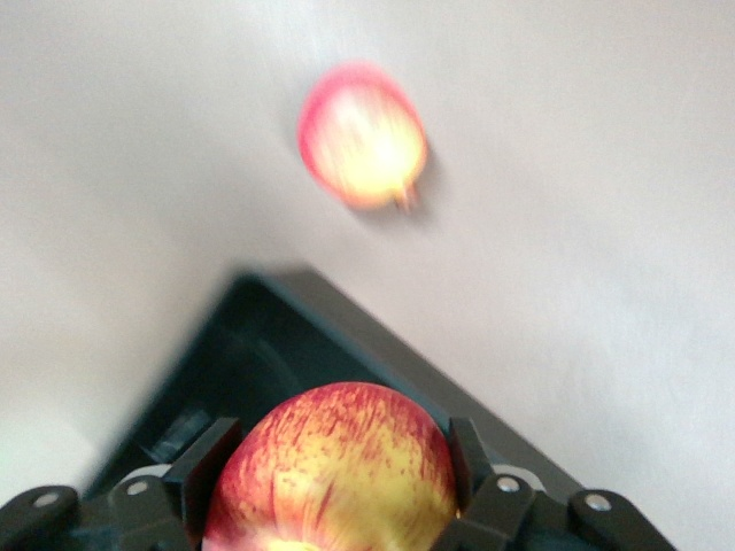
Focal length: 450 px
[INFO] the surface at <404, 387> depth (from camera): 242 millimetres.
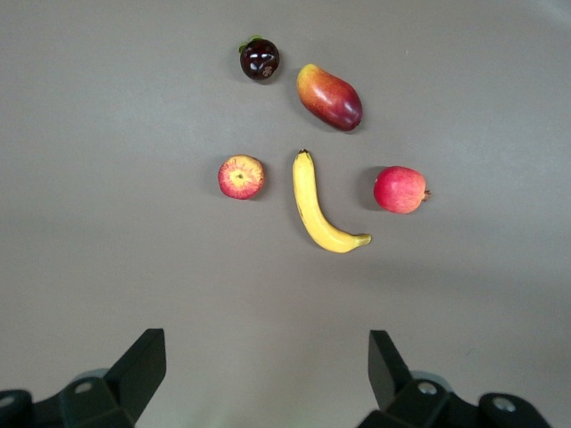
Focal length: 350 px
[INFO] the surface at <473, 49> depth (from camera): 547 millimetres.
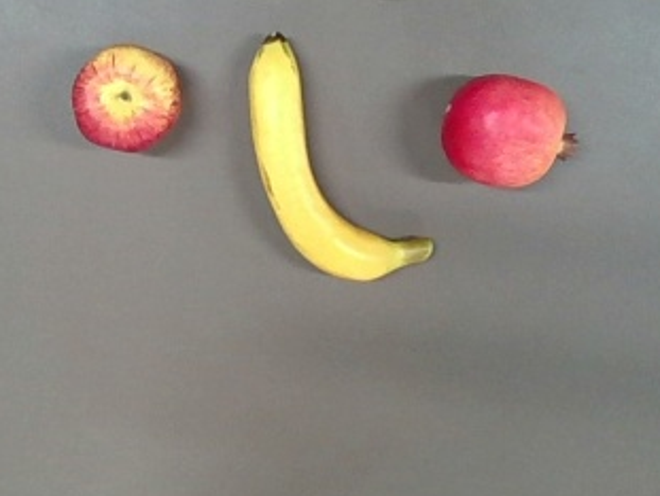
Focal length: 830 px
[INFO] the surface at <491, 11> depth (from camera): 590 millimetres.
